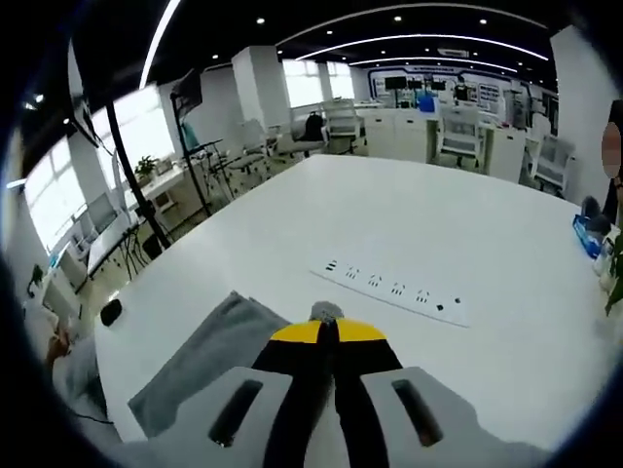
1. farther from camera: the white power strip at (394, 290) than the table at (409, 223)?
No.
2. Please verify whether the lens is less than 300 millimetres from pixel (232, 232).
No.
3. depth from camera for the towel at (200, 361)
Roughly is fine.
23 centimetres.
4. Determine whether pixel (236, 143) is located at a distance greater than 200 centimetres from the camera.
Yes.
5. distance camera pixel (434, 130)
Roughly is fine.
217 centimetres.
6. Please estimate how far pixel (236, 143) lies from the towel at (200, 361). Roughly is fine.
497 centimetres.
